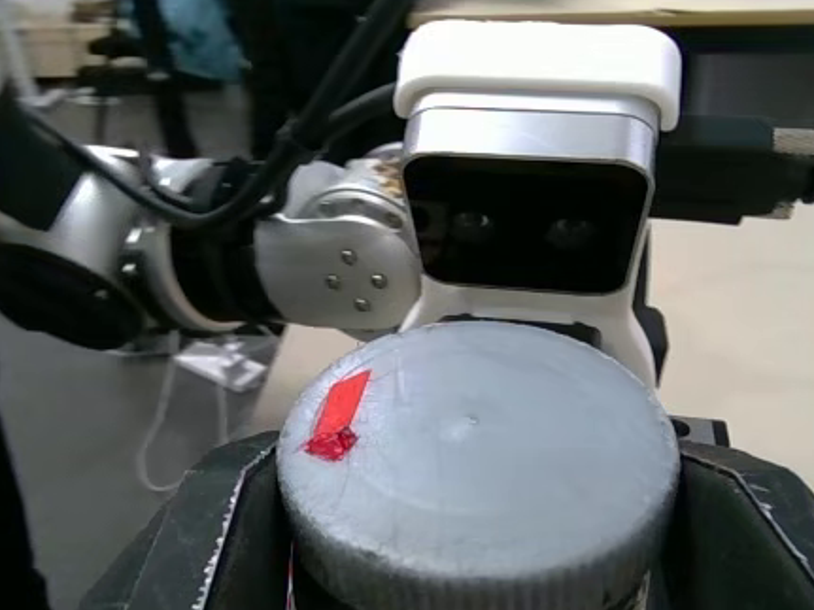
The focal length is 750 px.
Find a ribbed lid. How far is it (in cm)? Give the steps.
Pixel: (491, 491)
Edges: (280, 480), (675, 480)
Size in the image = 675 - 280 = 395 px
Actual size ≈ 4.4 cm
Distance from the camera = focal length · actual size / size in the image = 750 · 4.4 / 395 = 8.4 cm
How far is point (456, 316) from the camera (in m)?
0.167
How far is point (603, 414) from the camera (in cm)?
9.2
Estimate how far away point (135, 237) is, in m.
0.283
